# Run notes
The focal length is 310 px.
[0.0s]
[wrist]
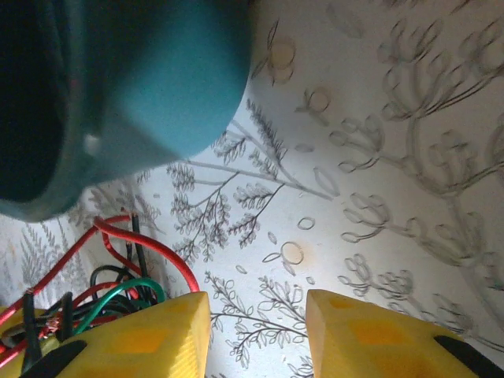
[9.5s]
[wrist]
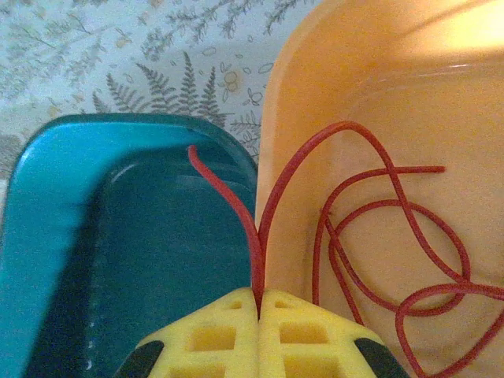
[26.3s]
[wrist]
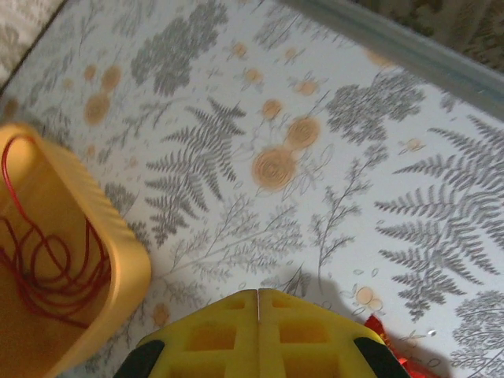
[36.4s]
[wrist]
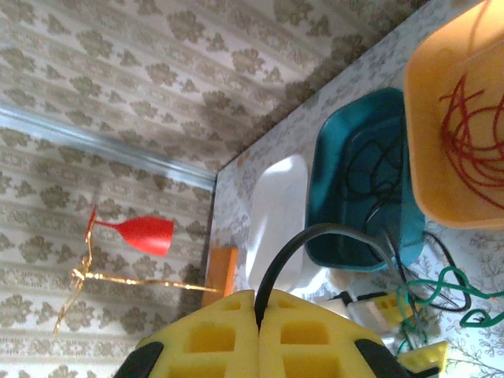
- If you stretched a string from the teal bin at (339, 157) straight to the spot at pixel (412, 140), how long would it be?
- Roughly 170 mm
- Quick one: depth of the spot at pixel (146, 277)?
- Roughly 867 mm
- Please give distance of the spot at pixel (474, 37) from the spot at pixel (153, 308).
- Roughly 890 mm
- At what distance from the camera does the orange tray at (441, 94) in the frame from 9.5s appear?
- Roughly 152 mm
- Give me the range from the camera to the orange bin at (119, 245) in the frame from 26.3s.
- Roughly 255 mm
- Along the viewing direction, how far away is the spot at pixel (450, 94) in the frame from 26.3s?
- Roughly 239 mm
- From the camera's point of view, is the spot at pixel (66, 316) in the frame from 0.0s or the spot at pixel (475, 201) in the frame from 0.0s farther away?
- The spot at pixel (66, 316) in the frame from 0.0s
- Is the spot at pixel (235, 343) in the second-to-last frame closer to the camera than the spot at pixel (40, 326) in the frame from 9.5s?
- Yes
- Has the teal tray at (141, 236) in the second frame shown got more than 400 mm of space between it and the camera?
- No
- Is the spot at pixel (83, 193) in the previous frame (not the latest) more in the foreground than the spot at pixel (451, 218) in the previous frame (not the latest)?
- No
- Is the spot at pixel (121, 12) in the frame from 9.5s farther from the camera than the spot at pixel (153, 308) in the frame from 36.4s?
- No
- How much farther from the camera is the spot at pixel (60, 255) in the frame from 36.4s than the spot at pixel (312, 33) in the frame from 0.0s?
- 679 mm
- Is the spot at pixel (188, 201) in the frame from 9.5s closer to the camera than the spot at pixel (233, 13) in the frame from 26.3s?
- Yes
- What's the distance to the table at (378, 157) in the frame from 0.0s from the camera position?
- Roughly 89 mm
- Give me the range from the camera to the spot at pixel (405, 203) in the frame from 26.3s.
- Roughly 235 mm
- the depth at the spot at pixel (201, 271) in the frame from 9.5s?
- Roughly 196 mm
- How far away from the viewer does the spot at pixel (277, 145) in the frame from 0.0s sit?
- Roughly 108 mm
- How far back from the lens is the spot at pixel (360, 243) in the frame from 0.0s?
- Roughly 98 mm
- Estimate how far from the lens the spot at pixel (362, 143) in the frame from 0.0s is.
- Roughly 91 mm
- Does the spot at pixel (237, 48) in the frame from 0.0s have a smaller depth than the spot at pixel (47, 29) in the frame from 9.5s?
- Yes
